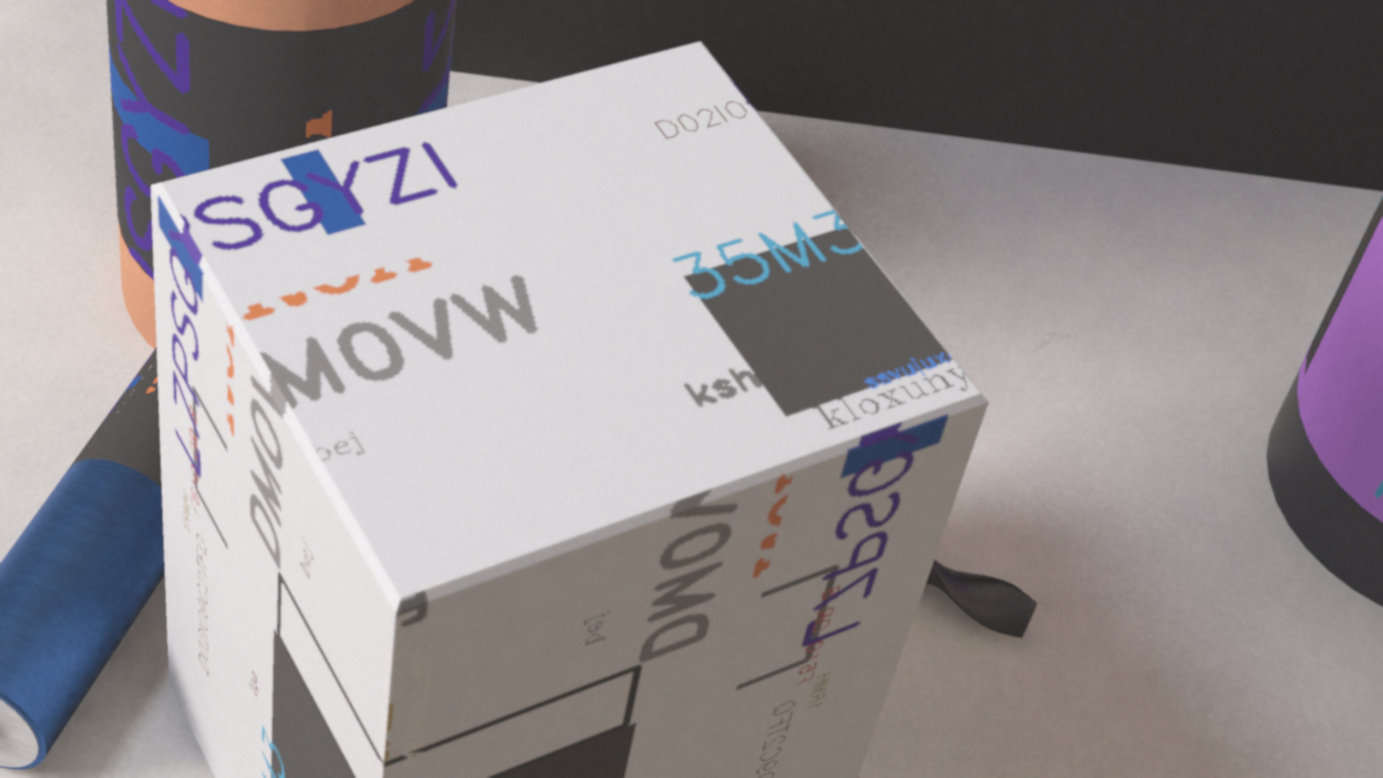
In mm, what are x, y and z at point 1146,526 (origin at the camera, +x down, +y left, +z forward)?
(20, -67, 356)

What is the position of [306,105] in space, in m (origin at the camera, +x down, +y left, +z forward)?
(-0.037, 0.049, 0.309)

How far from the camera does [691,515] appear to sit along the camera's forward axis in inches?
9.02

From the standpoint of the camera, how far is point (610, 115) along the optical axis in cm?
26.3

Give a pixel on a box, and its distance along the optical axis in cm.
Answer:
(542, 445), 23.0 cm

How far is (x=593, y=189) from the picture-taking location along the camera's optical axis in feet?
0.83

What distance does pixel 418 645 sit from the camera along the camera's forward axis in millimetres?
221

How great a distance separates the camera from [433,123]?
0.846 feet

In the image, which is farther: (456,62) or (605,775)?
(456,62)

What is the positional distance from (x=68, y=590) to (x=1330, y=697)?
0.17 metres

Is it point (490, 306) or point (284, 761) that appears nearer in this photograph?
point (490, 306)

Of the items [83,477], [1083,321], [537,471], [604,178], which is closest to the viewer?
[537,471]

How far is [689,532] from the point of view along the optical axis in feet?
0.76

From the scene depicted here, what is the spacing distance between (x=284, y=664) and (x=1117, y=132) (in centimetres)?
20.3

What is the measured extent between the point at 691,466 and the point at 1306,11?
197mm

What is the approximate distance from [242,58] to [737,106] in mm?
72

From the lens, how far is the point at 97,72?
1.278 ft

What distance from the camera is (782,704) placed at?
26.9 centimetres
